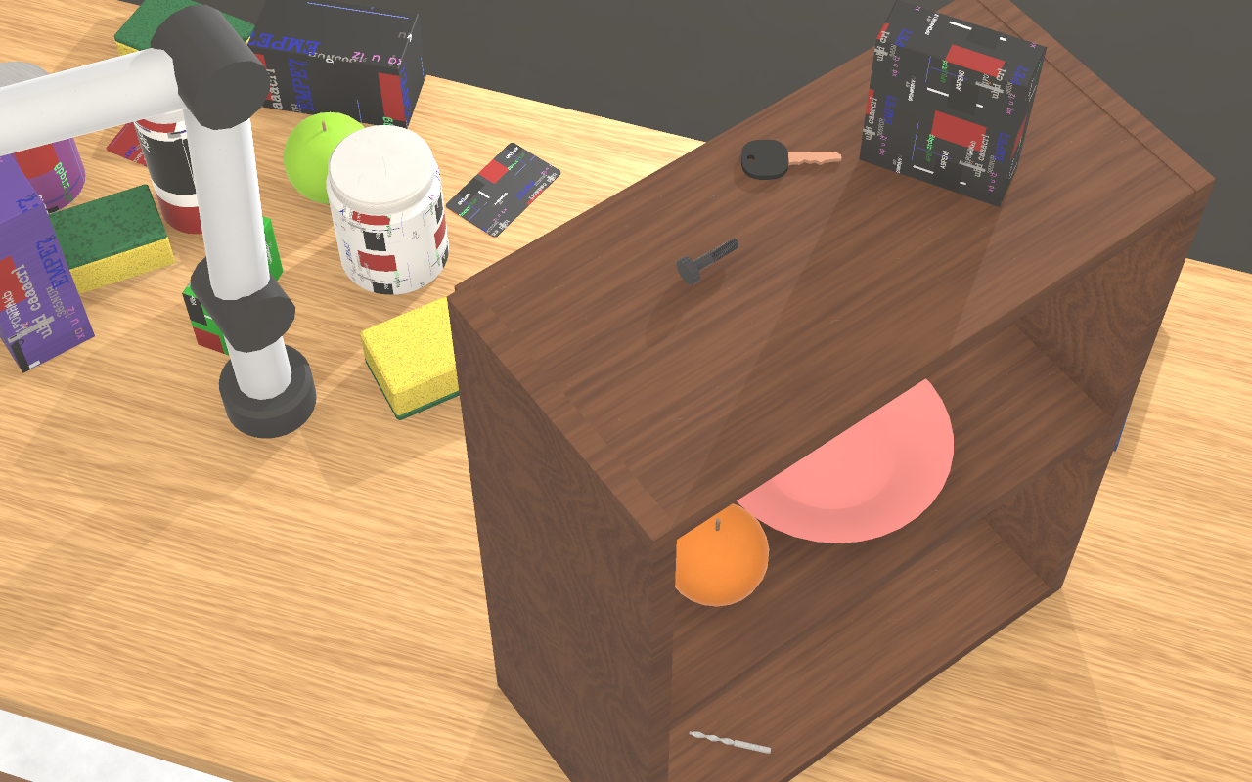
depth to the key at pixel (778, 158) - 1.06 m
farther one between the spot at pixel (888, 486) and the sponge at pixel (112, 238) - The sponge at pixel (112, 238)
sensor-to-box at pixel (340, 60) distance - 1.62 m
